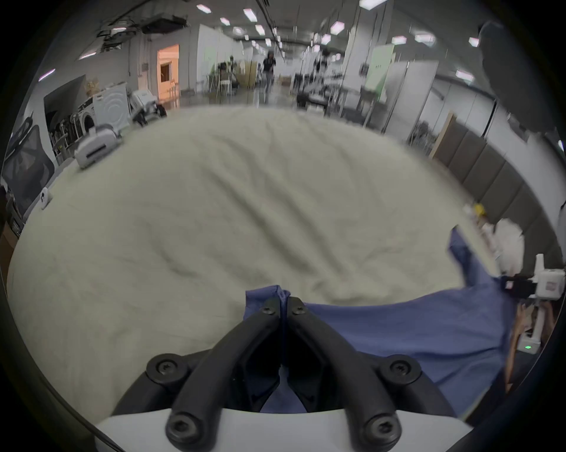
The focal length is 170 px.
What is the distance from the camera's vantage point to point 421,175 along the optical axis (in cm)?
46.0

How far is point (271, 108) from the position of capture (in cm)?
66.9

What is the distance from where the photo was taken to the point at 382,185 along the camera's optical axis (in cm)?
32.6

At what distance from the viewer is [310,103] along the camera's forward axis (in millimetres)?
2935

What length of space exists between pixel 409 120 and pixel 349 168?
2.859 metres

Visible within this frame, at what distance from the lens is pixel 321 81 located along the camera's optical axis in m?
2.680

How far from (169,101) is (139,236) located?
652.3 centimetres

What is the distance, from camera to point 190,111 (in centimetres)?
57.6

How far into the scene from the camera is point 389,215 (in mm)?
259

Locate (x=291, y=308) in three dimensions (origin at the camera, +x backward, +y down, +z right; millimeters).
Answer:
(-89, 47, 5)

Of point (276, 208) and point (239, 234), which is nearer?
point (239, 234)

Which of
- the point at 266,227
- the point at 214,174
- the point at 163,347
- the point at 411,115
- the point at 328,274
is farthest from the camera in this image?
the point at 411,115

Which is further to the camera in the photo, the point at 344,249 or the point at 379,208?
the point at 379,208

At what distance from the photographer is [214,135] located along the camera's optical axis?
365mm

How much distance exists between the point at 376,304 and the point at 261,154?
0.319 metres

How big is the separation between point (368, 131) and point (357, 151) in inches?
17.15

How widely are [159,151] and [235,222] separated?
1.015 ft

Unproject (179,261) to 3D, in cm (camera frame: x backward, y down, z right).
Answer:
(-15.4, 3.7, -11.0)

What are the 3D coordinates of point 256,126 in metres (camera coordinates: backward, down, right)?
(-0.438, -0.298, -0.080)

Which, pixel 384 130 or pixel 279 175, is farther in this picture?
pixel 384 130

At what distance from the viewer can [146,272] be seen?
0.448ft

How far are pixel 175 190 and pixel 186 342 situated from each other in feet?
0.682

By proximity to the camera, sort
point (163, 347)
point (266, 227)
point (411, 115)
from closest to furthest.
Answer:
point (163, 347) < point (266, 227) < point (411, 115)
